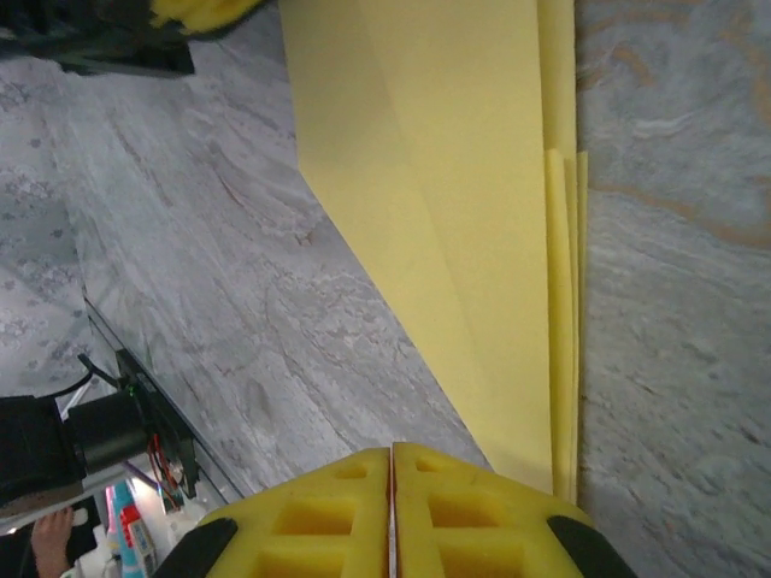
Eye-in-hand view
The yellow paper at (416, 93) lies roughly 8.3 cm from the fingertips.
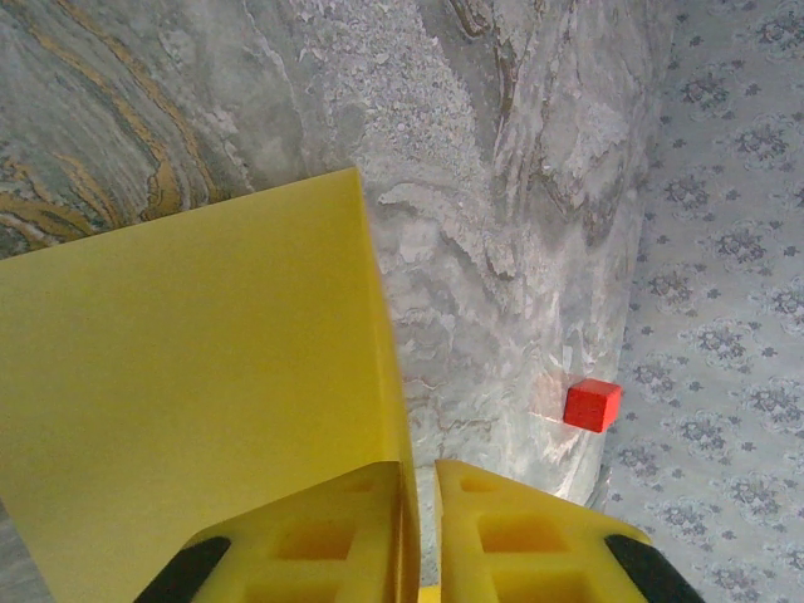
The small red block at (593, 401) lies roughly 32.2 cm from the fingertips.
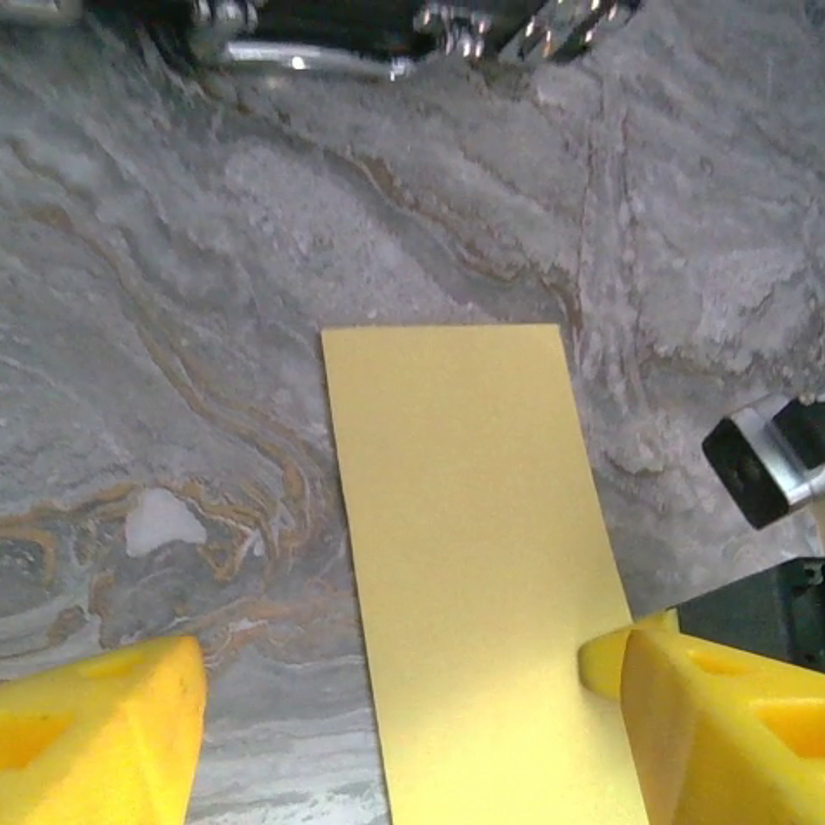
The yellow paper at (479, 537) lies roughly 15.6 cm from the fingertips.
